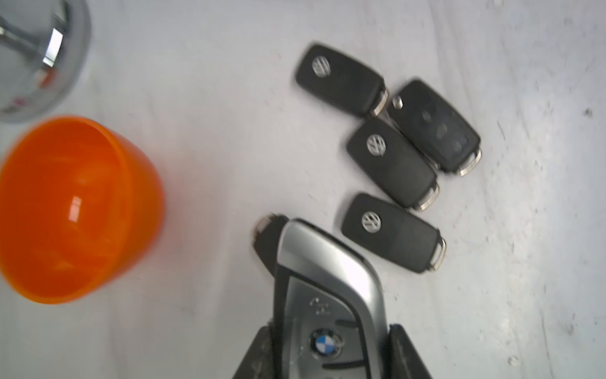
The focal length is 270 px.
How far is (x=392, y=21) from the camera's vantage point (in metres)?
0.19

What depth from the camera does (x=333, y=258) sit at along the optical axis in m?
0.08

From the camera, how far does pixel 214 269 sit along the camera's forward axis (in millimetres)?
215

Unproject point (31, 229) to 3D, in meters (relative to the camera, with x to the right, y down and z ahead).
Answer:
(-0.185, 0.025, 0.204)

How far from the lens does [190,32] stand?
9.29 inches

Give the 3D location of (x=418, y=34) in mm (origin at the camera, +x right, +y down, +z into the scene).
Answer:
(86, -108, 188)

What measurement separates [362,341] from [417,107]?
0.14 m

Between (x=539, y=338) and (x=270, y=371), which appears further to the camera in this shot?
(x=539, y=338)

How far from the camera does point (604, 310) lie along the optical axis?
5.82 inches

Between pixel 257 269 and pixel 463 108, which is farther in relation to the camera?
pixel 257 269

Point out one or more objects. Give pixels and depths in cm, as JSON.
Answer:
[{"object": "orange bowl", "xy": [70, 211], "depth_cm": 22.2}, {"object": "silver car key", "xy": [324, 289], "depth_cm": 7.9}]

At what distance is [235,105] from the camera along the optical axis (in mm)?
221

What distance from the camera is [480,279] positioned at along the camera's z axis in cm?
16.7

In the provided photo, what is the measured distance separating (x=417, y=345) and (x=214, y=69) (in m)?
0.25

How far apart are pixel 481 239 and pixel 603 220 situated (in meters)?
0.07

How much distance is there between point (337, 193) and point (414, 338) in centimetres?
10.6

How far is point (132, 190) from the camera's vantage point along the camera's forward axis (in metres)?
0.17
